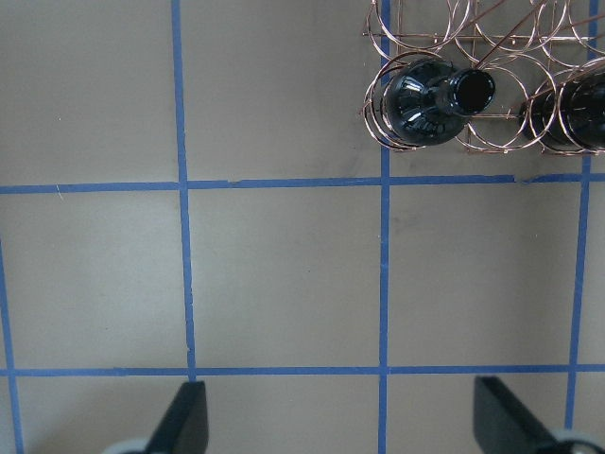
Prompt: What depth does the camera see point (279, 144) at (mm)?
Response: 528 mm

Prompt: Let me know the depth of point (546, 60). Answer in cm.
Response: 50.6 cm

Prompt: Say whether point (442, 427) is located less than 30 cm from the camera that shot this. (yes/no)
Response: no

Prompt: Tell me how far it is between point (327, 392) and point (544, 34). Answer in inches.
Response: 19.8 in

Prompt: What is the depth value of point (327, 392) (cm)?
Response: 56.7 cm

